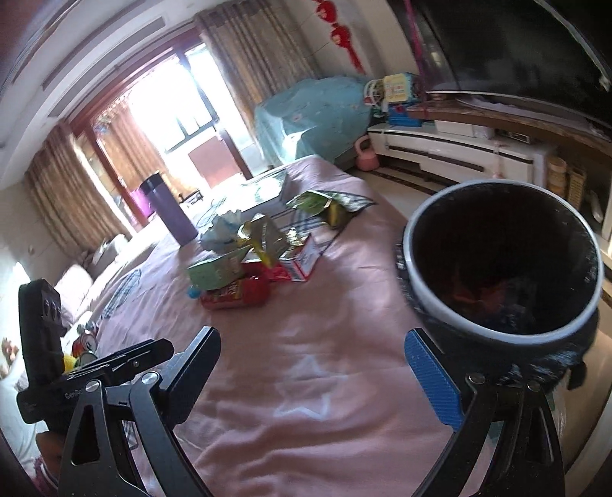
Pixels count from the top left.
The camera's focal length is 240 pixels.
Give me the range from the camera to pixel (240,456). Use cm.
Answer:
13cm
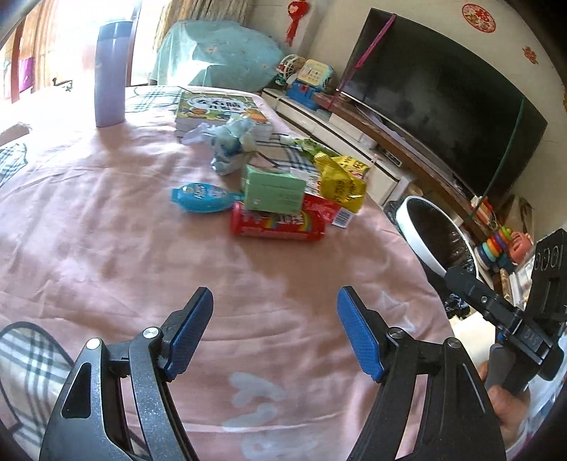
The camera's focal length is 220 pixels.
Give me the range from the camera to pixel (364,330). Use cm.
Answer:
8cm
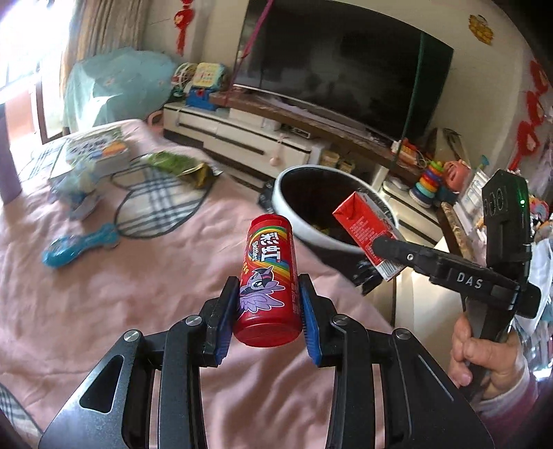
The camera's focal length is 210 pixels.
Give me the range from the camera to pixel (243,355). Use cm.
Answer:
15cm
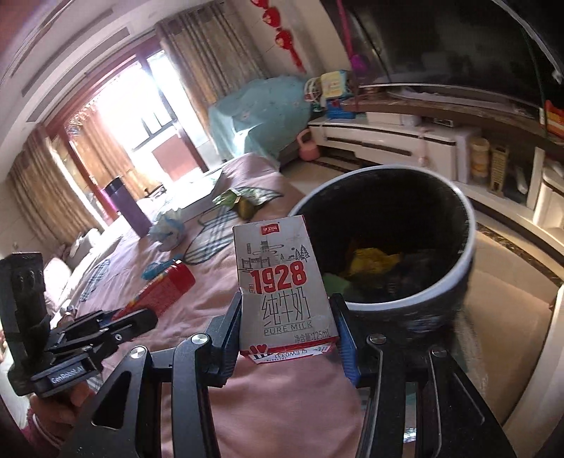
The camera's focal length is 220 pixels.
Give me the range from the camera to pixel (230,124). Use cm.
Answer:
166cm
